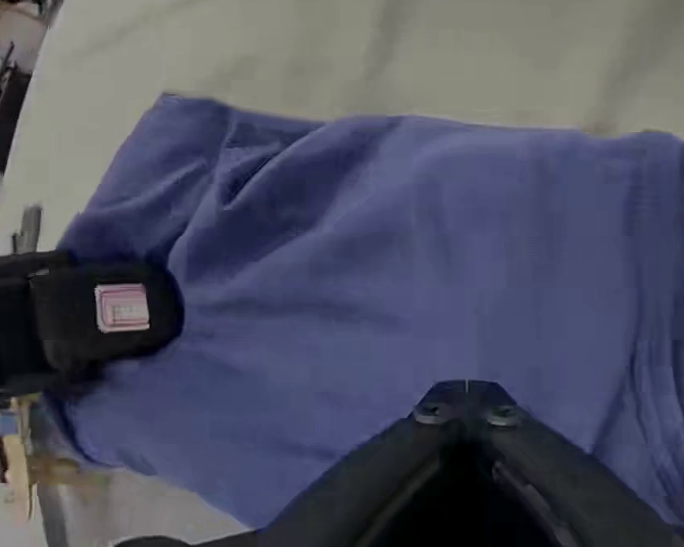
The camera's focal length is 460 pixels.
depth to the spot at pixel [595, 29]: 15.8cm
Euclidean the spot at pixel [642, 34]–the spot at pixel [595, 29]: 2.2cm
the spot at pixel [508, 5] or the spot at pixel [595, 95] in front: the spot at pixel [595, 95]
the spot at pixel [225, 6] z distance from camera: 33.1cm
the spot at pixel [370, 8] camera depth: 23.5cm
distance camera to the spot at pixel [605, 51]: 15.5cm
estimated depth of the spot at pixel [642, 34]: 14.5cm
